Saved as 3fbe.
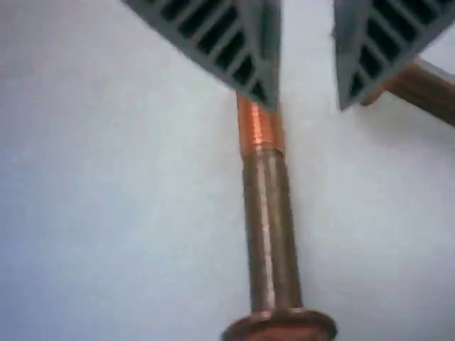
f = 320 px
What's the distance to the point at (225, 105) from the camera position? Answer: 15 centimetres.
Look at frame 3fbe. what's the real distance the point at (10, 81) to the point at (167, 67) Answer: 7 centimetres.
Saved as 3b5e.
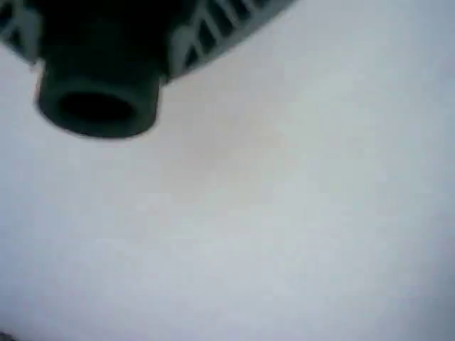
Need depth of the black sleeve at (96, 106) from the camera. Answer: 9 centimetres.
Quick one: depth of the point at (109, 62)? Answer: 8 centimetres.
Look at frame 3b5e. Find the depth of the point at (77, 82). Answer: 8 centimetres.
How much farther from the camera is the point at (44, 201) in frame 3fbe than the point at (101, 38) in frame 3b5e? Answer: 10 centimetres.
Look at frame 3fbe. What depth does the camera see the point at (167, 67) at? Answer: 14 centimetres.
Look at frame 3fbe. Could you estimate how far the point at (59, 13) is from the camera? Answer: 13 centimetres.
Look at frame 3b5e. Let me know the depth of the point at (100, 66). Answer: 7 centimetres.
